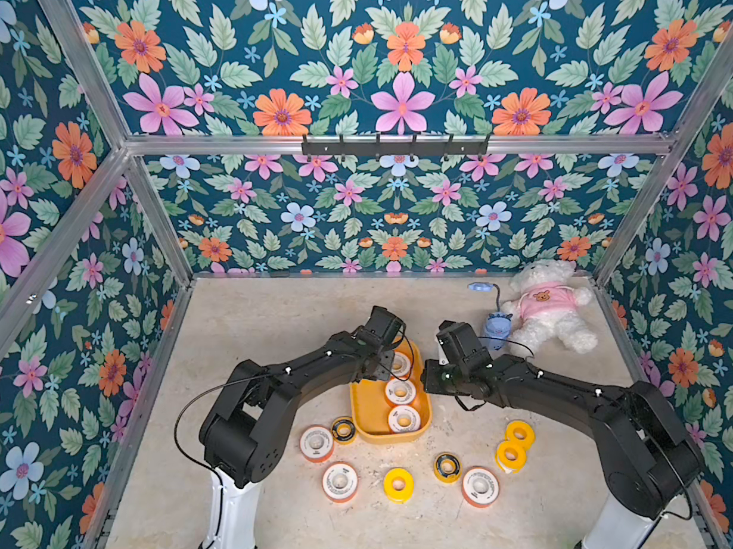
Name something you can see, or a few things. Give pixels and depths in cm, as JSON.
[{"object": "black hook rail", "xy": [339, 149], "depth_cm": 93.7}, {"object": "white plush bear pink shirt", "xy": [546, 303], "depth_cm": 105.9}]
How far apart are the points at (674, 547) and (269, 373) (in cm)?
80.5
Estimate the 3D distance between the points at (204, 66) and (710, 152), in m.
1.013
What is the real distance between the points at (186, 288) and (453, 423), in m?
0.828
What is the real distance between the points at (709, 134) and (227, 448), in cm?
106.6
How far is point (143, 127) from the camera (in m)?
0.929
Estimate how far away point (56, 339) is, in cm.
79.2
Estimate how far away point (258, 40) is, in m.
0.797
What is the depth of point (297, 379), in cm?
57.4
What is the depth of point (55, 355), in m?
0.785
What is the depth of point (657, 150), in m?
0.954
